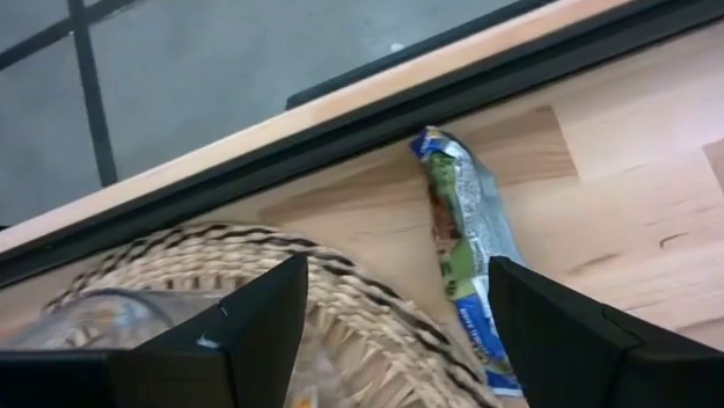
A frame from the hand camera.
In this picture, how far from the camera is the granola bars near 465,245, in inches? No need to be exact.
approximately 7 inches
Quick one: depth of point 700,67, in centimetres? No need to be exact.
approximately 18 centimetres
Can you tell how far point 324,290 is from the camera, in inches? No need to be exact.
approximately 8 inches
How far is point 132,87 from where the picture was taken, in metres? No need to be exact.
approximately 1.30 metres
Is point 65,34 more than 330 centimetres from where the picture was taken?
no
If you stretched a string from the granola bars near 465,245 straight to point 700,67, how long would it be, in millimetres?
approximately 144 millimetres
